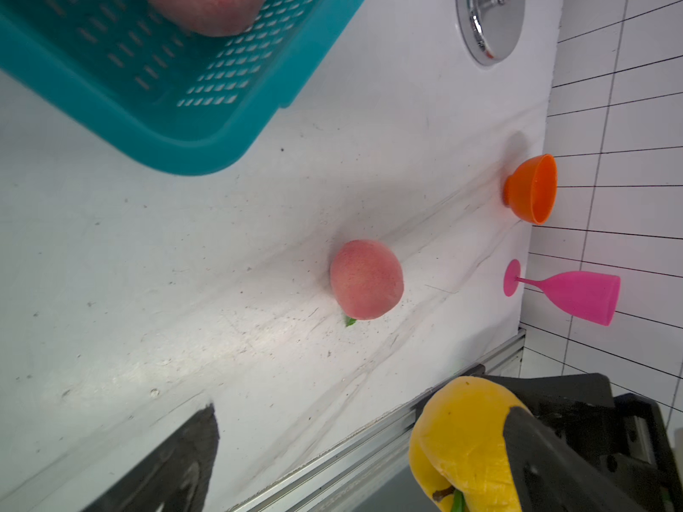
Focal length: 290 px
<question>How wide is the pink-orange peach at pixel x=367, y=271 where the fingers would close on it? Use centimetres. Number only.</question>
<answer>6.8</answer>
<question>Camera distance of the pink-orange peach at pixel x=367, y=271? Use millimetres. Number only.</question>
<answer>264</answer>
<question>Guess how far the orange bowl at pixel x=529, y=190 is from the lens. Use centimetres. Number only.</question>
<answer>46.0</answer>
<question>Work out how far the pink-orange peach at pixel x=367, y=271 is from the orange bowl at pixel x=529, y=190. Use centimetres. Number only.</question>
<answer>34.9</answer>
